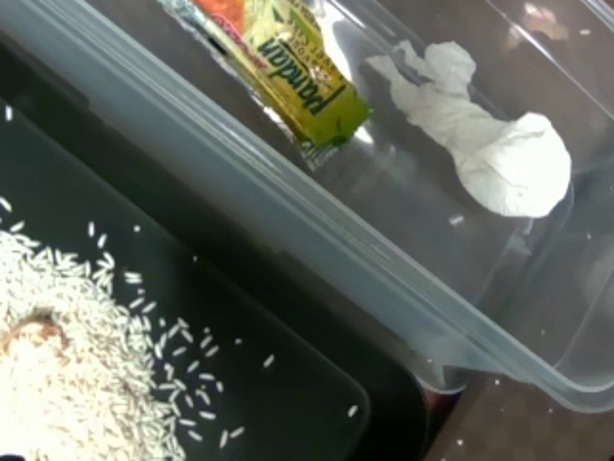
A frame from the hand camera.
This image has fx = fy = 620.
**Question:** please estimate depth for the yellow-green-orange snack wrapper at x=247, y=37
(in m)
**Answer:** 0.283 metres

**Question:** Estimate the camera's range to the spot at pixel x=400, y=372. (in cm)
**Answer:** 26.8 centimetres

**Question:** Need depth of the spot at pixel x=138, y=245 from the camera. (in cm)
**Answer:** 27.1 centimetres

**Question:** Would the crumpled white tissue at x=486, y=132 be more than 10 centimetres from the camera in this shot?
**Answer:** yes

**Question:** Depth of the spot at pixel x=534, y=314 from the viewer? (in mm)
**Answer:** 278 millimetres

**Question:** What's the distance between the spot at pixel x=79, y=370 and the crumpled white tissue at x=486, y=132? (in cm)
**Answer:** 20.5 centimetres

